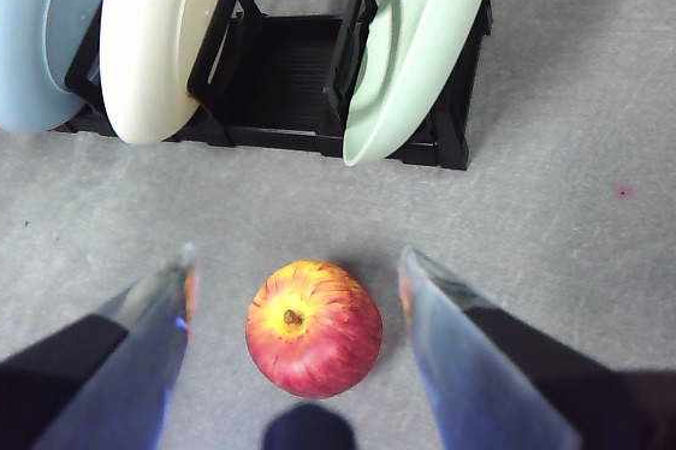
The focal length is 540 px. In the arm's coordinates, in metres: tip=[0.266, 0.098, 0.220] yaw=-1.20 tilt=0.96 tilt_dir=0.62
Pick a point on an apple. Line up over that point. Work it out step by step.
Apple: pixel (313, 329)
Where the gripper would land: (422, 393)
Error right in the picture ≈ -0.043 m
Error up in the picture ≈ 0.023 m
Picture right, in the arm's axes = (cos(yaw), sin(yaw)) = (cos(-1.20), sin(-1.20)) = (0.362, -0.932)
Picture up, in the arm's axes = (-sin(yaw), cos(yaw)) = (0.932, 0.362)
Move = error right × picture right + error up × picture up = -0.043 × (0.362, -0.932) + 0.023 × (0.932, 0.362) = (0.006, 0.048) m
Goal = tip + move = (0.266, 0.098) + (0.006, 0.048) = (0.272, 0.146) m
Length of the move = √(0.006² + 0.048²) = 0.048 m
Lined up before the move (within 0.02 m)? 0.048 ≥ 0.02, so no
